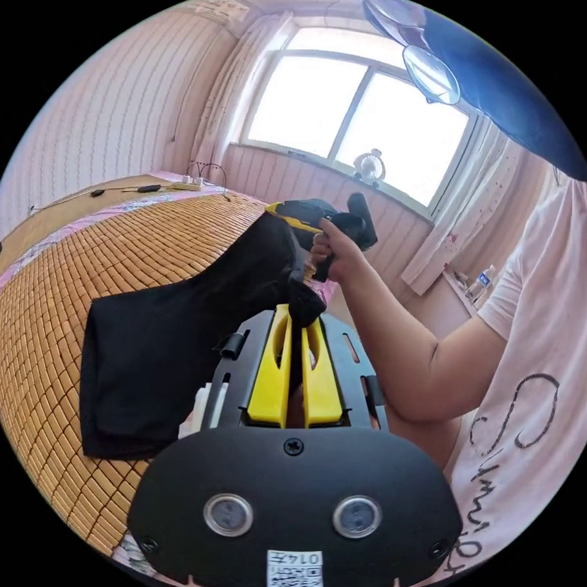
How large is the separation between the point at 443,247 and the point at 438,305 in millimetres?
418

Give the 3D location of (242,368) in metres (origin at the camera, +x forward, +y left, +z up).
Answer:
(0.074, 0.023, -0.033)

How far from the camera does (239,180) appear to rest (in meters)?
1.591

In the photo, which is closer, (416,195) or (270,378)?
(270,378)

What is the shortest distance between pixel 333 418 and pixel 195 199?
3.435ft

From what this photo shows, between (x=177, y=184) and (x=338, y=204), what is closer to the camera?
(x=177, y=184)

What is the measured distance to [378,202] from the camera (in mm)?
1220

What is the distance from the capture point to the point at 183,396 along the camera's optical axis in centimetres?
19.1

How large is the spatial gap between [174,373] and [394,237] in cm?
155.5

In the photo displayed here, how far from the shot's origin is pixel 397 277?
1.389m

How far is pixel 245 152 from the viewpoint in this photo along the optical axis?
1.422 m

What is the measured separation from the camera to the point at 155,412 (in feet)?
0.520

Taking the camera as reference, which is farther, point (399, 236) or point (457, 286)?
point (399, 236)

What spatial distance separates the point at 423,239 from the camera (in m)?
1.177

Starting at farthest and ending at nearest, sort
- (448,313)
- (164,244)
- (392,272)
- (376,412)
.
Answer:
1. (392,272)
2. (448,313)
3. (164,244)
4. (376,412)

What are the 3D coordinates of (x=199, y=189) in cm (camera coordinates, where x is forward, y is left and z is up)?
(94.4, 58.4, 65.1)

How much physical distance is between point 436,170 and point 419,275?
0.933m

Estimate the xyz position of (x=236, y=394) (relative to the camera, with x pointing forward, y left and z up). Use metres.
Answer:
(0.063, 0.023, -0.040)

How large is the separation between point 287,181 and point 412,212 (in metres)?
1.070

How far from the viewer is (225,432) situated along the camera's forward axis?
46mm

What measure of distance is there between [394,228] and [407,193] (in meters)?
0.371

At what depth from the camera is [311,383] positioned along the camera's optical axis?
6.9cm

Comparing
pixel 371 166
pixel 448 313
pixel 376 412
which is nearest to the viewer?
pixel 376 412
